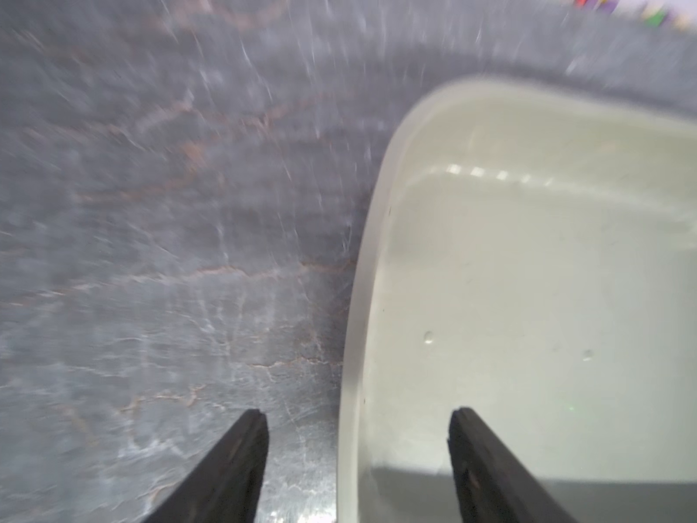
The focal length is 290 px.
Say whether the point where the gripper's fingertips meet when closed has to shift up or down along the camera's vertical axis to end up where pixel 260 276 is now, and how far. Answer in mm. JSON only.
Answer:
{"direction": "up", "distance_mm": 41}

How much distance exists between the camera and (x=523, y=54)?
21.9cm

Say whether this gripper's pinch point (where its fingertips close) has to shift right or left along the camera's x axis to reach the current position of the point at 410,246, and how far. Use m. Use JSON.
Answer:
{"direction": "right", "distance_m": 0.039}

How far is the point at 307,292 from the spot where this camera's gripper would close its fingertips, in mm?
99

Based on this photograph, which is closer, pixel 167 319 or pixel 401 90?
pixel 167 319

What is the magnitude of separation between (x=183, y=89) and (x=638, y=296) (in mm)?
340

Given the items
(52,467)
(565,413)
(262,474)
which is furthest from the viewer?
(565,413)

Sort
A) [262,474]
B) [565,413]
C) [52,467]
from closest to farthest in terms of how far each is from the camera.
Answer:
[262,474] < [52,467] < [565,413]

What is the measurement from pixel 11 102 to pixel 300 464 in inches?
10.32

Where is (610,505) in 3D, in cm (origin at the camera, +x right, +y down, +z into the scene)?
(17.8, 15.6, 19.8)

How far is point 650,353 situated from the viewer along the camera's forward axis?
208 millimetres

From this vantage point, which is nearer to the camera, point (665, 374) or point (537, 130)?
point (537, 130)

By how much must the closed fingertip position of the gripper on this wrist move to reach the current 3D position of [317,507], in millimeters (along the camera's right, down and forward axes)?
(-20, 88, 81)

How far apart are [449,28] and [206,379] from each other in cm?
27.8

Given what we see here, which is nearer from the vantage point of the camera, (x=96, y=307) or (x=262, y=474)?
(x=262, y=474)

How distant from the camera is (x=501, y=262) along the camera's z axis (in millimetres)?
198

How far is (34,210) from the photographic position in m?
0.171

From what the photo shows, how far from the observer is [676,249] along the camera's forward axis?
217 millimetres

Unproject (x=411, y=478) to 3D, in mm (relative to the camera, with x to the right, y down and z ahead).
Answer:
(39, 125, 182)

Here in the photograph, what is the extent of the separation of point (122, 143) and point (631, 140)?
1.007ft

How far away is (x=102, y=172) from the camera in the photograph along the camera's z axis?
17.7cm

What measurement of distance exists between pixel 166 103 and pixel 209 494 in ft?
0.664

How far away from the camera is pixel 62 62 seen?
179mm

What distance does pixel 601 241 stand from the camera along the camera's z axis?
8.25 inches

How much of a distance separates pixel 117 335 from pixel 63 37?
172 millimetres

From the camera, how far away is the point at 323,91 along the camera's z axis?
0.197 metres

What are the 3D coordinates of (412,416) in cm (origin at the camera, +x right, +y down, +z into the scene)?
(4.0, 9.1, 18.4)
